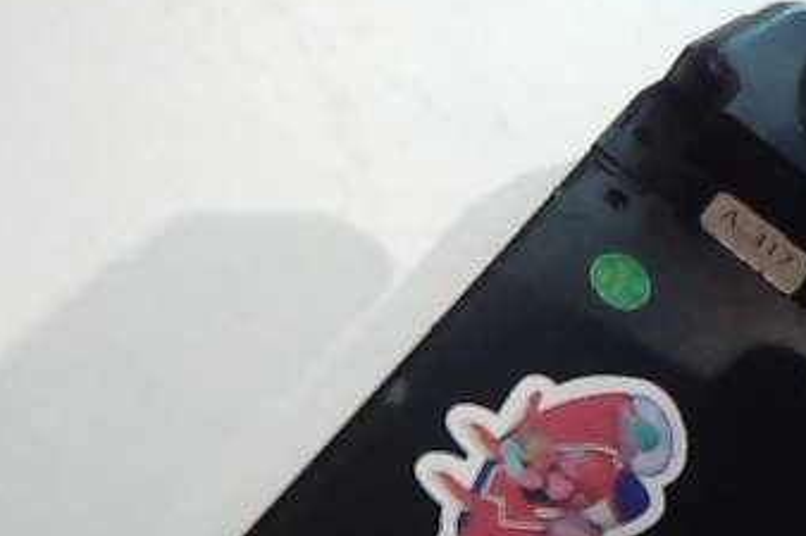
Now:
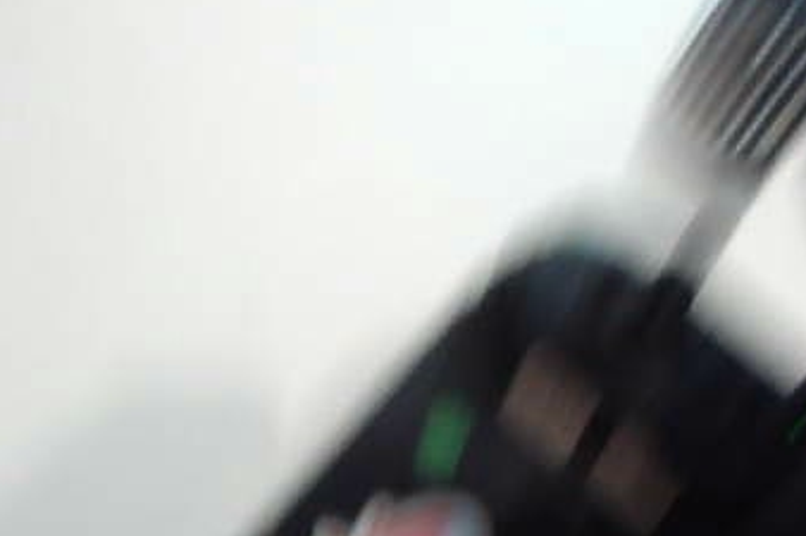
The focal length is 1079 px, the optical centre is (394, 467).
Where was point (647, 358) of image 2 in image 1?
out of view
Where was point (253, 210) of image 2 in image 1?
[343, 6]
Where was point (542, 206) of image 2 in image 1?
[705, 7]
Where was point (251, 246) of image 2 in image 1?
[343, 50]
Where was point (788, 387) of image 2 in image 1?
out of view
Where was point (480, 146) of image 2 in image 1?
out of view
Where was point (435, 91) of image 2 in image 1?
out of view
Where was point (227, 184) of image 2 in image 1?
out of view
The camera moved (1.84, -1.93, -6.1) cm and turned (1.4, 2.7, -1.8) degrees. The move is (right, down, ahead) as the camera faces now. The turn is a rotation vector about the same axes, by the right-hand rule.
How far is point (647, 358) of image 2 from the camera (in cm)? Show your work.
Match in image 1: out of view, so can't triangulate
Depth by eye ≈ 24.5 cm
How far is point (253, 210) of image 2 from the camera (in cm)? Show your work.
Match in image 1: (343, 6)
Lens distortion: small
Corrected for the turn = (343, 6) rotated by (-1.4, -2.7, 1.8) degrees = (307, 33)
Disparity in y = 33 − 210 = -177 px
Pixels from centre = 33 − 467 = -434 px
Depth = (focal length × move down − pixels from centre × move ahead) / disparity = (1079 × (-1.93) − (-434) × (-6.1)) / (-177) = (-2082.47 − 2647.4) / (-177) = -4729.87 / (-177) = 26.7 cm
